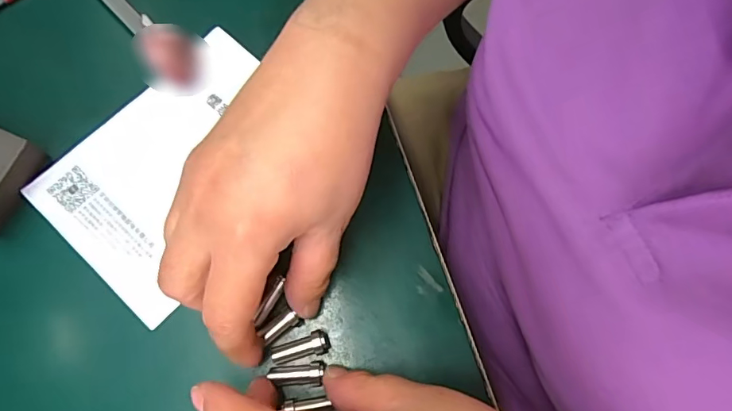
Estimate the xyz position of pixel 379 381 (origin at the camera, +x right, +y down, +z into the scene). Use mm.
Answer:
(6, 75, 210)

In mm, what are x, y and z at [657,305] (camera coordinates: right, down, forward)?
(106, 37, 178)

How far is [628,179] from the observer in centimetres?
19.5

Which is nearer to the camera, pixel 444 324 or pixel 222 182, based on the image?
pixel 222 182

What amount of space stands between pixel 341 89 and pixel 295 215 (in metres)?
0.051

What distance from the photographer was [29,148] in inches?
10.00

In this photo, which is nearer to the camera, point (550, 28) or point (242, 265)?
point (242, 265)

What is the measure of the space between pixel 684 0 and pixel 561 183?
0.080m

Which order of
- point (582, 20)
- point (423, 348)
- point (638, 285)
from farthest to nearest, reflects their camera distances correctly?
1. point (423, 348)
2. point (582, 20)
3. point (638, 285)

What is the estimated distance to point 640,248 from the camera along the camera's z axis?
0.187 metres

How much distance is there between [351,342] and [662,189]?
0.499 ft

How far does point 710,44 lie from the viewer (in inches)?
6.97

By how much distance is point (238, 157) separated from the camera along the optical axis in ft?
0.608

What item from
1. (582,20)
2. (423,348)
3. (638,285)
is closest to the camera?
(638,285)

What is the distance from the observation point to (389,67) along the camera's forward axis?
20.2cm

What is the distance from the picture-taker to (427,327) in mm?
244

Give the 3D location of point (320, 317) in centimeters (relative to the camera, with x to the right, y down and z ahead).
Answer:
(-2.3, 5.6, 24.5)

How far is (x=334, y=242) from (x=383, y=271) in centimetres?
4.3

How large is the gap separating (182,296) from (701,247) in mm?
199

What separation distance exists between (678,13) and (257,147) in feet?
0.534

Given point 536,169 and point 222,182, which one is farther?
point 536,169

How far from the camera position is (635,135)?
7.73 inches

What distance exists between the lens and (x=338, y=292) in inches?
9.78
